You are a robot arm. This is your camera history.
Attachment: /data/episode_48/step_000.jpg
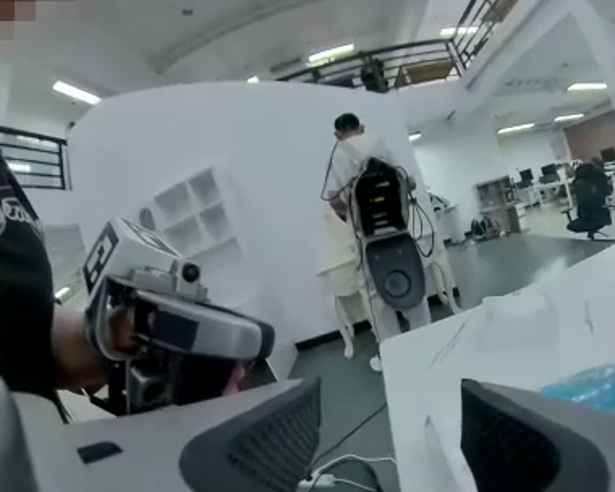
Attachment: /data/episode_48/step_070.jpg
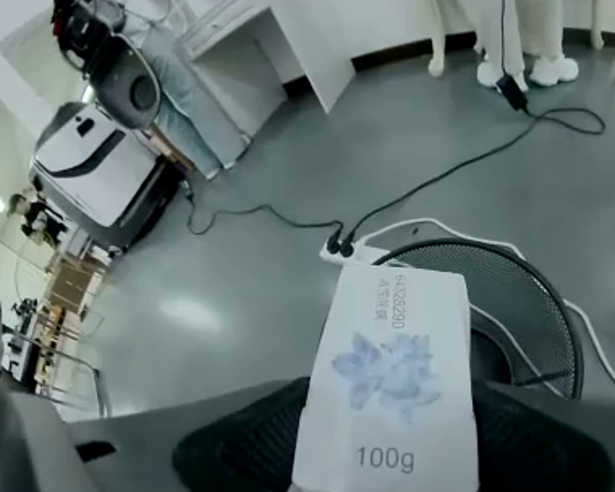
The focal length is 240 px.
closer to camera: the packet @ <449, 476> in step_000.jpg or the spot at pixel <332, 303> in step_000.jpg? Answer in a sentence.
From the camera's viewpoint, the closer of the packet @ <449, 476> in step_000.jpg and the spot at pixel <332, 303> in step_000.jpg is the packet @ <449, 476> in step_000.jpg.
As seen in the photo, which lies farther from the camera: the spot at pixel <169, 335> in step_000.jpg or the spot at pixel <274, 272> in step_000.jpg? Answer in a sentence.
In terms of distance to the camera, between the spot at pixel <169, 335> in step_000.jpg and the spot at pixel <274, 272> in step_000.jpg the larger belongs to the spot at pixel <274, 272> in step_000.jpg.
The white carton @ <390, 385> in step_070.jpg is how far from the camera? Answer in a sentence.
From the look of it, the white carton @ <390, 385> in step_070.jpg is 0.08 m from the camera.
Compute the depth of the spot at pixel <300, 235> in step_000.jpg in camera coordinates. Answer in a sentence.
The distance between the lens and the spot at pixel <300, 235> in step_000.jpg is 2.24 m.
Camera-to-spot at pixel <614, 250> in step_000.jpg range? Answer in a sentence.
From the lens, the spot at pixel <614, 250> in step_000.jpg is about 0.28 m away.
